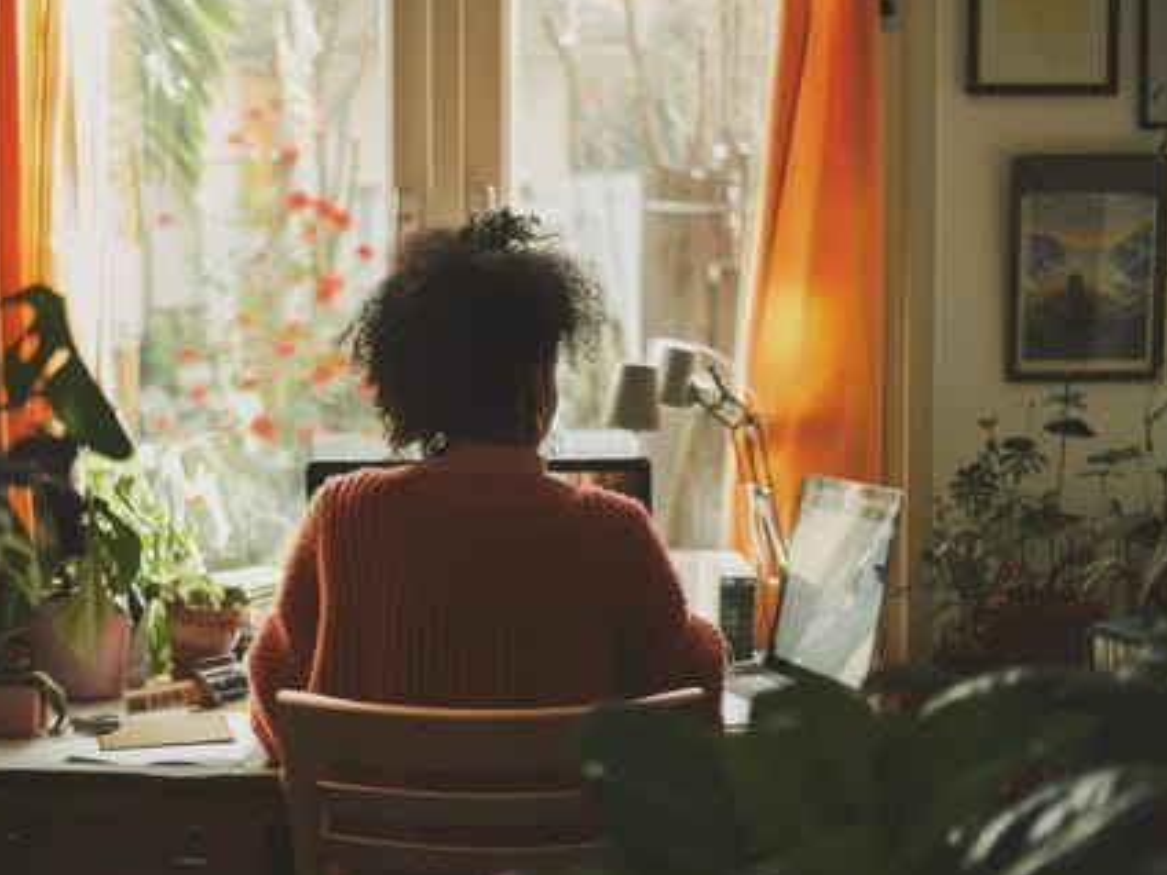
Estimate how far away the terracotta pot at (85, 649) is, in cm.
275.2
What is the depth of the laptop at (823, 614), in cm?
271.9
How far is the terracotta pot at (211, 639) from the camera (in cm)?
279.9
